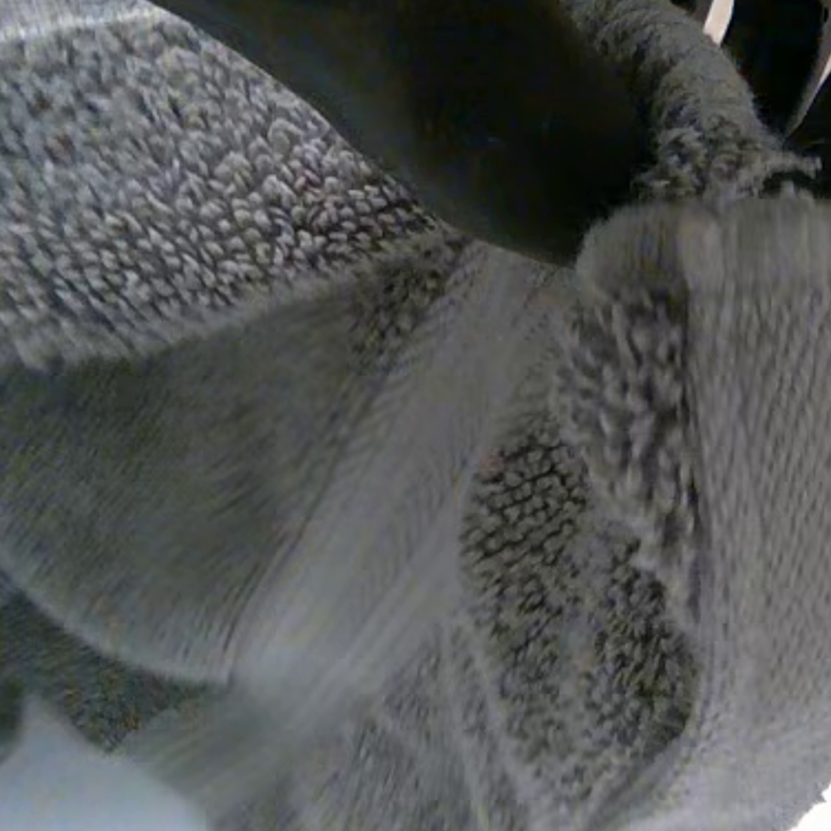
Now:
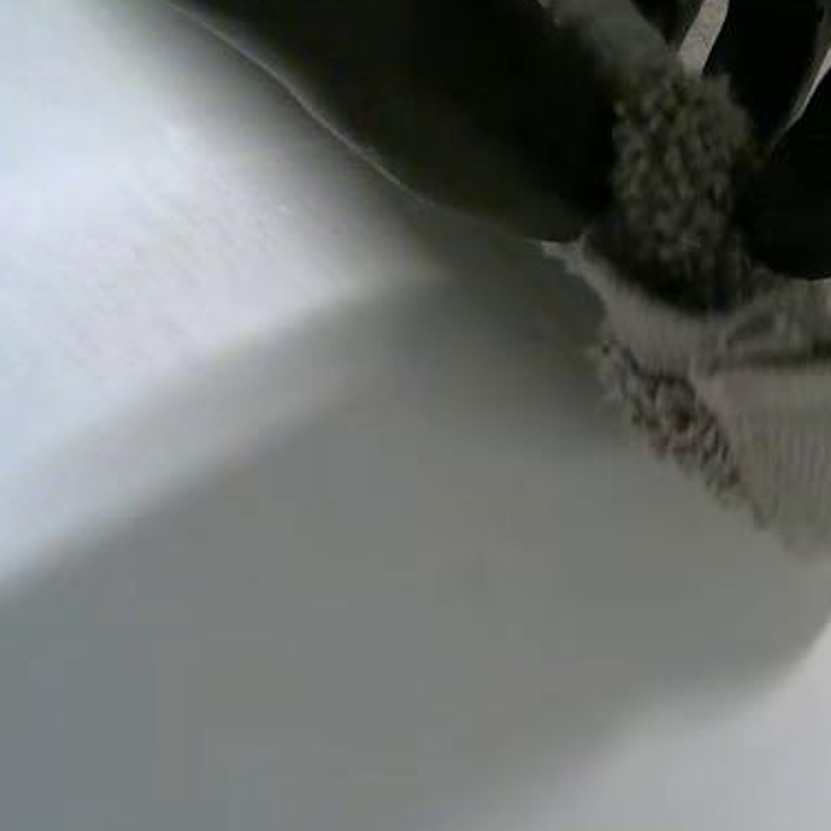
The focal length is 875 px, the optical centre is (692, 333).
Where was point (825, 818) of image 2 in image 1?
out of view
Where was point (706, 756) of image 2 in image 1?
out of view
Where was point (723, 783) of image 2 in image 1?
out of view
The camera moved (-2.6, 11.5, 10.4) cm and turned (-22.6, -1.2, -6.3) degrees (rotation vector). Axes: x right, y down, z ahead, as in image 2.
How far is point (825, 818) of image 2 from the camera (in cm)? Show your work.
Match in image 1: out of view, so can't triangulate
Estimated depth ≈ 15.0 cm
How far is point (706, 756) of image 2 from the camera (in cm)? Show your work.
Match in image 1: out of view, so can't triangulate
Estimated depth ≈ 14.4 cm
